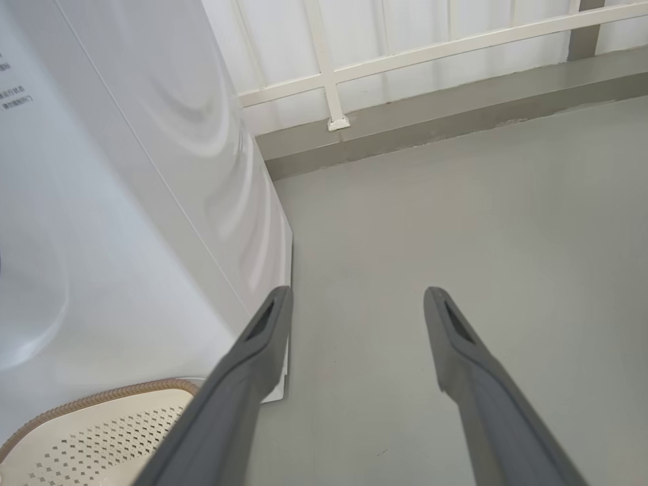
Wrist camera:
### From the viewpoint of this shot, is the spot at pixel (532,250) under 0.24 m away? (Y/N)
N.

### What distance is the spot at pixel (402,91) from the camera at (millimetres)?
Approx. 1219 mm.

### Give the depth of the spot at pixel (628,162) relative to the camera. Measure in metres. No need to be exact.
Approx. 0.73 m.

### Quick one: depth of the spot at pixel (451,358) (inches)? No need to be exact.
Approx. 3 in.

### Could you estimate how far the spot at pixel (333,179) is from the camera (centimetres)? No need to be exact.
Approx. 105 cm.

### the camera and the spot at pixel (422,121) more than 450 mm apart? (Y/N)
Y.

